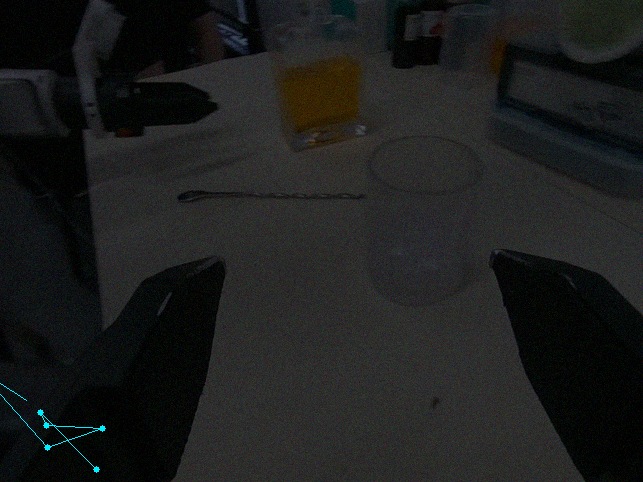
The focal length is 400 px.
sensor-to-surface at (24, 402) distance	391 millimetres
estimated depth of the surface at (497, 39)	536 millimetres
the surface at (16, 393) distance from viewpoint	396 millimetres
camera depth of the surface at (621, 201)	342 millimetres
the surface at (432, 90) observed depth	544 millimetres
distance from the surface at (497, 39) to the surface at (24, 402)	707 millimetres
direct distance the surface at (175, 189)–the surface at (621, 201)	412 millimetres
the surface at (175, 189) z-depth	393 millimetres
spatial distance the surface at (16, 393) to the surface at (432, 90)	605 millimetres
